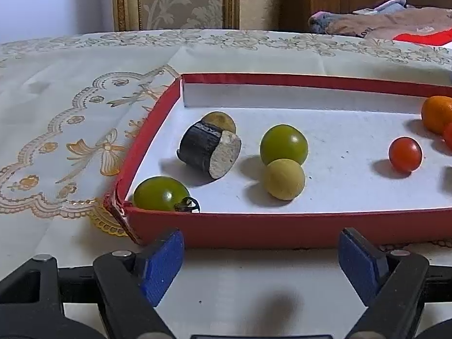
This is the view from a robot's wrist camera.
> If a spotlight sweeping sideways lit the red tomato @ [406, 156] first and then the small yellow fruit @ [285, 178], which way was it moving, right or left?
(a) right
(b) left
(b) left
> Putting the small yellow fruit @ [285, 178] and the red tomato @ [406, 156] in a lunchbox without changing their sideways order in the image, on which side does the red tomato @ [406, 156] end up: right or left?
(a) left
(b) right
(b) right
